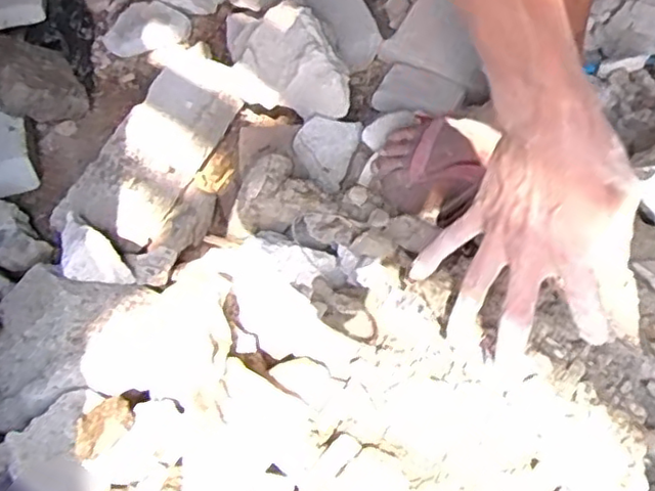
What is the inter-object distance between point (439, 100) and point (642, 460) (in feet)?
1.515

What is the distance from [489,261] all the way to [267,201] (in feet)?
0.897

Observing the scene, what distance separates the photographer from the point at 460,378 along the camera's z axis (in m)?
0.513

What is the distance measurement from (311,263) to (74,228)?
234 millimetres

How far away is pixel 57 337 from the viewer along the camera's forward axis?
0.615m

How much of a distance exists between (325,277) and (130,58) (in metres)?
0.467

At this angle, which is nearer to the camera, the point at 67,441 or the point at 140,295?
the point at 67,441

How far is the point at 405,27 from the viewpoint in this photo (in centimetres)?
85.8

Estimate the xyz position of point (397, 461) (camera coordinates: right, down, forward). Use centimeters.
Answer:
(5.2, 16.1, 49.9)

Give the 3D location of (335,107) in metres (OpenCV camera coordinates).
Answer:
(0.009, -0.154, 0.754)

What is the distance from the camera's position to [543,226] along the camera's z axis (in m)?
0.413

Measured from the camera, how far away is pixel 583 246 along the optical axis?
0.412m

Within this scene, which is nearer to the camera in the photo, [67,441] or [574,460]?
[574,460]

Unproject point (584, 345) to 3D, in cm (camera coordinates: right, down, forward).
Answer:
(20.3, 7.9, 53.1)

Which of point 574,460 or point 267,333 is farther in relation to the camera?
point 267,333

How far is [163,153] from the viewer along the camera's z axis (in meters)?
0.755

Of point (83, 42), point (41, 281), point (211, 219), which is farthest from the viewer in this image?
point (83, 42)

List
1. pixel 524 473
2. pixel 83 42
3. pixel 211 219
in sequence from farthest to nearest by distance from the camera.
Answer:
pixel 83 42
pixel 211 219
pixel 524 473

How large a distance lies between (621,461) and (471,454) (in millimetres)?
126

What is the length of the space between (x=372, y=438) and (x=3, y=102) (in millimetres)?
585

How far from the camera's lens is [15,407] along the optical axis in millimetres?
615

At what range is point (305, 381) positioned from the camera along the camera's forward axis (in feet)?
1.846

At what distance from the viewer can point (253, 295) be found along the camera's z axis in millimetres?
676
